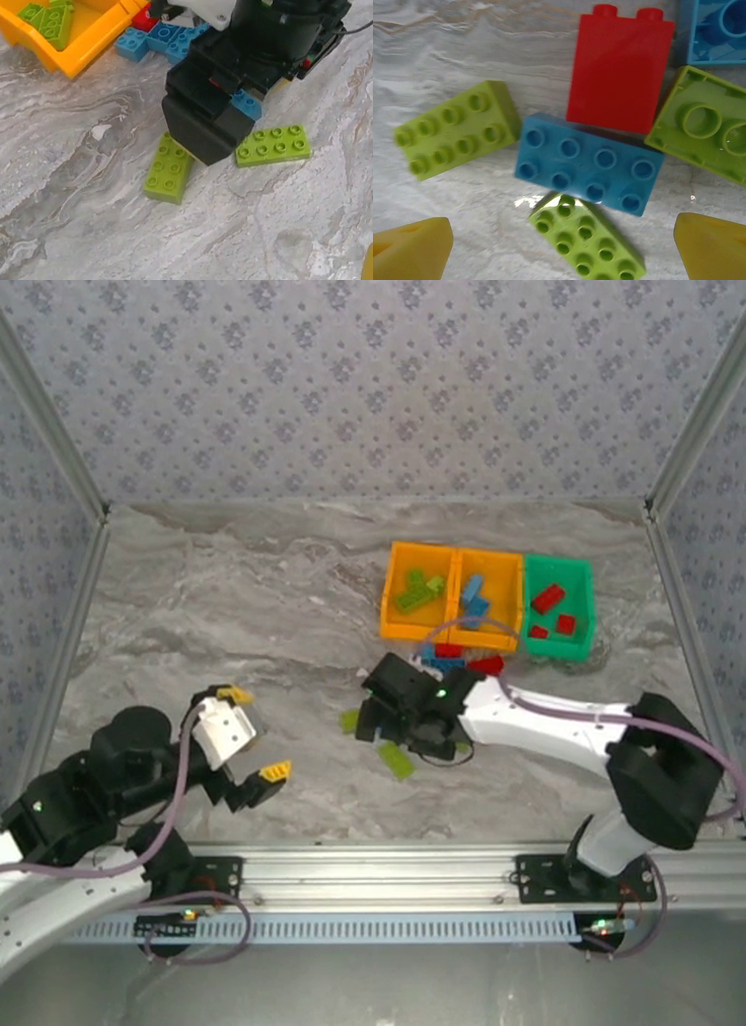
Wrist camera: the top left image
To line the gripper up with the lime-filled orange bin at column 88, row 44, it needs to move 3.6 in left.
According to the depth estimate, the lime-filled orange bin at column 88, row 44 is 17.6 in from the camera.
